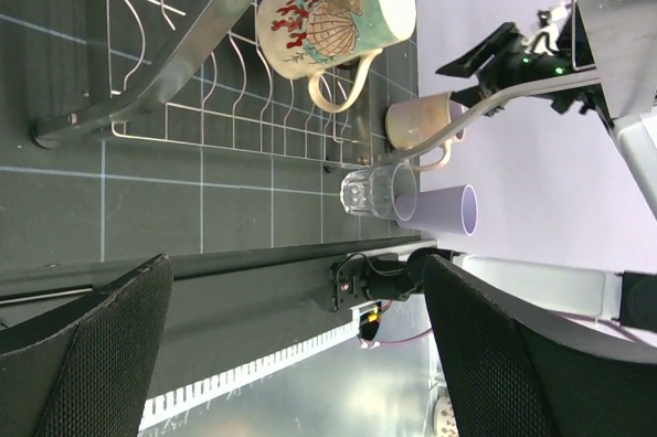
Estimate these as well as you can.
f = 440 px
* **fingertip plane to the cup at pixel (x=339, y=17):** 305 millimeters
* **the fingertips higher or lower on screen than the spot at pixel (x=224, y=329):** higher
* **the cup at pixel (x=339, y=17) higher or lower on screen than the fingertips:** higher
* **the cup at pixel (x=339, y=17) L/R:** right
